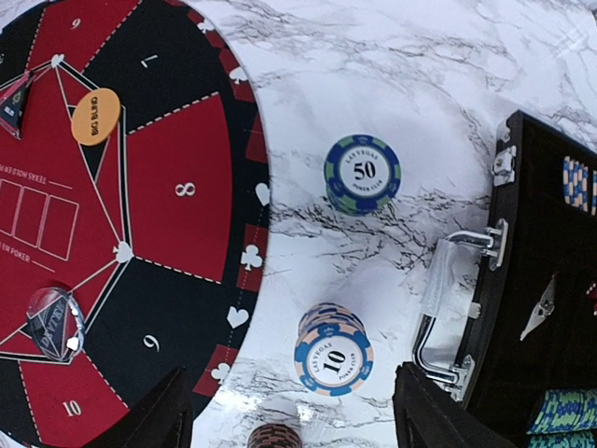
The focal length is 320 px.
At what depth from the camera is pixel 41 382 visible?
20.0cm

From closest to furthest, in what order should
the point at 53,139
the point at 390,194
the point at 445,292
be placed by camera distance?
the point at 390,194 < the point at 445,292 < the point at 53,139

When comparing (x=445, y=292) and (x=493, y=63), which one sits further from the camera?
(x=493, y=63)

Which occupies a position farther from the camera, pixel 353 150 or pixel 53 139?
pixel 53 139

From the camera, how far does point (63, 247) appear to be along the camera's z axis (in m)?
0.210

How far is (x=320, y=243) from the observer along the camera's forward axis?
8.33 inches

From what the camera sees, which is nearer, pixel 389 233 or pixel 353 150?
pixel 353 150

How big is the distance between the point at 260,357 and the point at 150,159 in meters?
0.160

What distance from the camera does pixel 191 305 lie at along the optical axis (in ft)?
0.675

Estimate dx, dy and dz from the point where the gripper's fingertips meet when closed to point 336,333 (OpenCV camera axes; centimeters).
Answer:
(2.1, 0.3, 5.7)

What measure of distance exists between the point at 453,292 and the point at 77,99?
13.26 inches

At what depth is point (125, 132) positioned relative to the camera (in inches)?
8.51

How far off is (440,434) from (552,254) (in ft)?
0.692

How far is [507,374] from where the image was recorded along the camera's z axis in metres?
0.184

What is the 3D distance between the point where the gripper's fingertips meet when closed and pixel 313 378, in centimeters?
6.2

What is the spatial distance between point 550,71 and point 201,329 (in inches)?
15.43

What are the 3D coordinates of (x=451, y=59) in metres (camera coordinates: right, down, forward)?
(0.134, -0.136, 0.223)

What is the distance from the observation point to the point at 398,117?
219 millimetres

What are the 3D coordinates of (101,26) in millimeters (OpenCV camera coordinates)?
(-177, -182, 226)

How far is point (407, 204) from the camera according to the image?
213 millimetres

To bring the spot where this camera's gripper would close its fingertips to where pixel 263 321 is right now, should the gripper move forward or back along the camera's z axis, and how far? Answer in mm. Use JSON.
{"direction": "forward", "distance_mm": 114}

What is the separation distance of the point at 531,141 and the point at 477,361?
159 millimetres

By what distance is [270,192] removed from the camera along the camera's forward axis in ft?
0.702

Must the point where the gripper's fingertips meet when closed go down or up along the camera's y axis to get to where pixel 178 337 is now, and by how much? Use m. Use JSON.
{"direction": "down", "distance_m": 0.028}

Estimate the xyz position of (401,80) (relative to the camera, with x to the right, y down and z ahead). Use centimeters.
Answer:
(8.5, -10.8, 22.1)

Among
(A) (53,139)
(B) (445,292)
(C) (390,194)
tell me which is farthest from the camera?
(A) (53,139)

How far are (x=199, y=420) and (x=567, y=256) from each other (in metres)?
0.316
